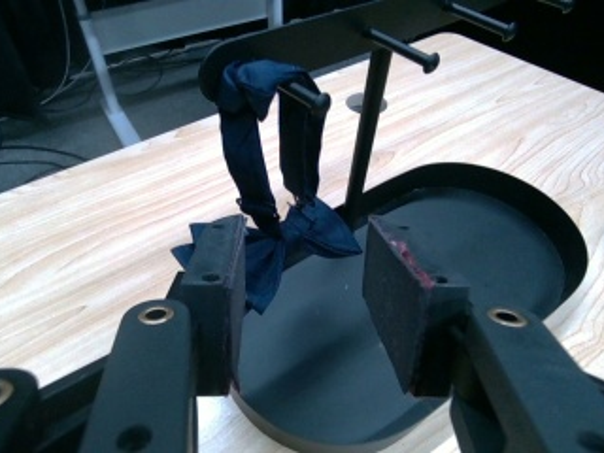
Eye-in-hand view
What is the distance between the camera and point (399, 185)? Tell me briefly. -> It's about 37.5 cm away.
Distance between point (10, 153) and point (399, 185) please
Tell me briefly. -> Roughly 157.4 cm in a straight line.
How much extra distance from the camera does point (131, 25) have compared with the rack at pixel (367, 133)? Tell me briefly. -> Looks like 117.1 cm.
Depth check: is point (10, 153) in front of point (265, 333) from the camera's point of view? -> No.
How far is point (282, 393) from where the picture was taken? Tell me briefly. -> Estimated at 26.2 cm.
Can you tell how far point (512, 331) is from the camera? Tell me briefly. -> That's 6.7 cm.
